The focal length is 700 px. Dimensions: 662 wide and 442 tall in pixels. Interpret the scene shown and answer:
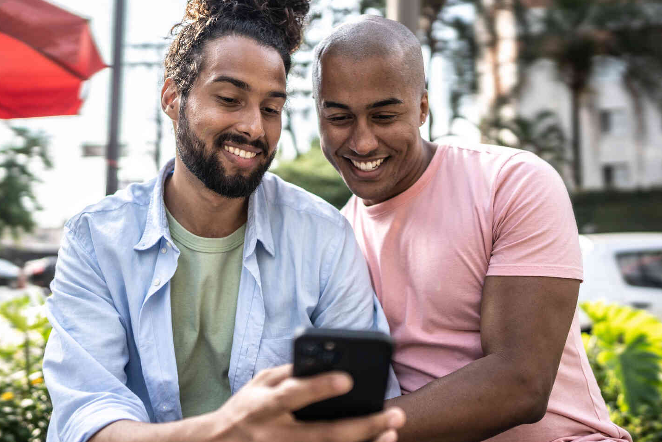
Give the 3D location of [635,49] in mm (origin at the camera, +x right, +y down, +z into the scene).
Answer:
(10816, -6092, 25132)

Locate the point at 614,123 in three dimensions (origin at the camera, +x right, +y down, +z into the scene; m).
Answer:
(11.15, -3.85, 27.92)

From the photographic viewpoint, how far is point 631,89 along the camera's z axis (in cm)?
2588

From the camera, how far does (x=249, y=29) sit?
207 cm

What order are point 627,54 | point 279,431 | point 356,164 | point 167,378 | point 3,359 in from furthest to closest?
1. point 627,54
2. point 3,359
3. point 356,164
4. point 167,378
5. point 279,431

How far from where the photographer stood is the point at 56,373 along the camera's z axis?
1739mm

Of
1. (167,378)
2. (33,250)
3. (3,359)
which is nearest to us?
(167,378)

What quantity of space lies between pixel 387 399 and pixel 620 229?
79.8 ft

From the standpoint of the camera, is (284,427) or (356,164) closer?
(284,427)

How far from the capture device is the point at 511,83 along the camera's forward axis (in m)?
24.8

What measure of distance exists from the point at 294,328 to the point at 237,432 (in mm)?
883

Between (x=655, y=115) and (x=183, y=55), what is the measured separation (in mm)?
27781

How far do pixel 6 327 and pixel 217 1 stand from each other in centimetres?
326

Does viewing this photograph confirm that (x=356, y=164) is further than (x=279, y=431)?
Yes

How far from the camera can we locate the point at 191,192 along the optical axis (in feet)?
7.06

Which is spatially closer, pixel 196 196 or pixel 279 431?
pixel 279 431

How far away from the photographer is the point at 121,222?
2.07 metres

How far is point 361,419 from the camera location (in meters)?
1.19

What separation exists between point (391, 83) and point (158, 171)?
2.69 feet

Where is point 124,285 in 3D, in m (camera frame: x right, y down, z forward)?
(-0.59, 0.18, 2.00)

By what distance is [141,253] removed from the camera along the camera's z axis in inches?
79.8

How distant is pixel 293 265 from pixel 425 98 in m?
0.81

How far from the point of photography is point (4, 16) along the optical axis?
3.71 meters
